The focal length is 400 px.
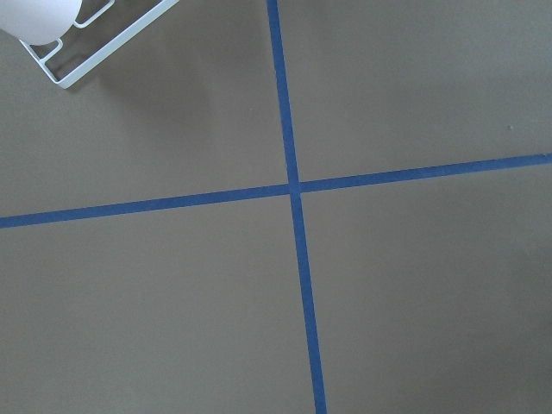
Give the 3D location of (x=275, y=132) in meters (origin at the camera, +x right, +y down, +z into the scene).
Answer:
(-0.001, -0.072, 0.375)

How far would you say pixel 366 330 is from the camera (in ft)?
1.20

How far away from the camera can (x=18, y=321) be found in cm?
37.1

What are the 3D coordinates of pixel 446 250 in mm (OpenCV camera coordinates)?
(156, 38, 368)

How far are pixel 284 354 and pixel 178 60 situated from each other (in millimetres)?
292

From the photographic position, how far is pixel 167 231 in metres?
0.37

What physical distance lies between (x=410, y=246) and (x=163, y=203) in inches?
9.14

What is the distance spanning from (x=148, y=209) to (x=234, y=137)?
104 millimetres

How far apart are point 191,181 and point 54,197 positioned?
13.0cm

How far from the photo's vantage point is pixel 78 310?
37.1cm

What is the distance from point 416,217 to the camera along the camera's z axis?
370mm

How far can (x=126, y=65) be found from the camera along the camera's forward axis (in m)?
0.38

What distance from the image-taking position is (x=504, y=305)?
0.36m

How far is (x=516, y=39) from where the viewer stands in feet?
1.24

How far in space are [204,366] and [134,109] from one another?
0.25 metres

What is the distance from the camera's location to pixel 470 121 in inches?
14.70

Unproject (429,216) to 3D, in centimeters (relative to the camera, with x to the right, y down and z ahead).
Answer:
(14.1, 0.6, 37.0)

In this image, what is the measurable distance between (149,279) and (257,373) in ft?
0.43
